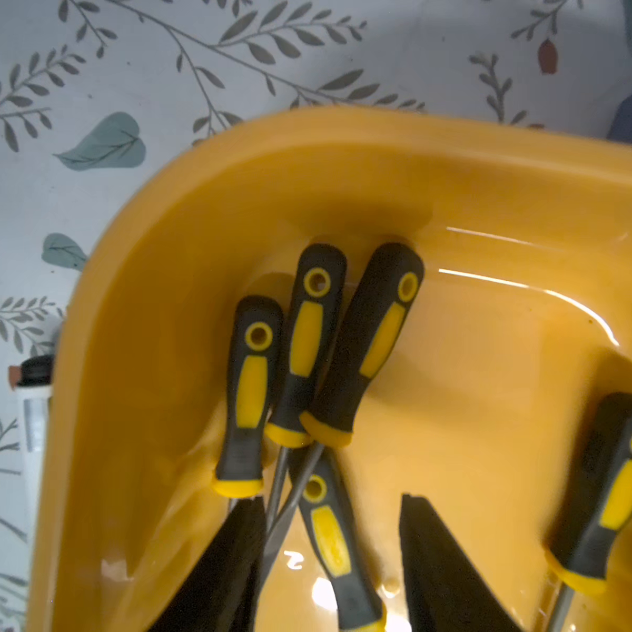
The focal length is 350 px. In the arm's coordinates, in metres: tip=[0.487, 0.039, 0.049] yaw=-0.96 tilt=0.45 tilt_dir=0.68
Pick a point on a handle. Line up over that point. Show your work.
Handle: pixel (392, 277)
Spot straight below the gripper: (329, 482)
Offset right in the image ≈ 0.019 m
Offset up in the image ≈ 0.060 m
Image right, in the arm's axes = (cos(yaw), sin(yaw)) = (cos(-0.96), sin(-0.96)) = (0.574, -0.819)
Image up, in the arm's axes = (-sin(yaw), cos(yaw)) = (0.819, 0.574)
Move = offset right × image right + offset up × image up = 0.019 × (0.574, -0.819) + 0.060 × (0.819, 0.574) = (0.060, 0.019) m
Target = tip + move = (0.487, 0.039) + (0.060, 0.019) = (0.547, 0.058) m
Distance to move = √(0.060² + 0.019²) = 0.063 m
Lined up to begin with (within 0.02 m)? 0.063 ≥ 0.02, so no
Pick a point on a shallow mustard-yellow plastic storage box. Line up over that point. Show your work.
Shallow mustard-yellow plastic storage box: pixel (624, 268)
Spot straight below the gripper: (329, 482)
Offset right in the image ≈ 0.085 m
Offset up in the image ≈ 0.062 m
Image right, in the arm's axes = (cos(yaw), sin(yaw)) = (cos(-0.96), sin(-0.96)) = (0.574, -0.819)
Image up, in the arm's axes = (-sin(yaw), cos(yaw)) = (0.819, 0.574)
Move = offset right × image right + offset up × image up = 0.085 × (0.574, -0.819) + 0.062 × (0.819, 0.574) = (0.100, -0.034) m
Target = tip + move = (0.487, 0.039) + (0.100, -0.034) = (0.587, 0.005) m
Distance to move = √(0.100² + (-0.034)²) = 0.106 m
Lined up to begin with (within 0.02 m)? 0.106 ≥ 0.02, so no
